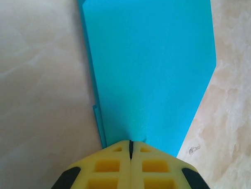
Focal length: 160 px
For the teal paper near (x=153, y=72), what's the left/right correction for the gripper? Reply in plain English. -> Relative to the jaws, the side-to-side position of the teal paper near (x=153, y=72) is 13 millimetres right.
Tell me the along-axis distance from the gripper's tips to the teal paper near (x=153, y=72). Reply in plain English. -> Along where the gripper points, the separation between its tips and the teal paper near (x=153, y=72) is 22 millimetres.
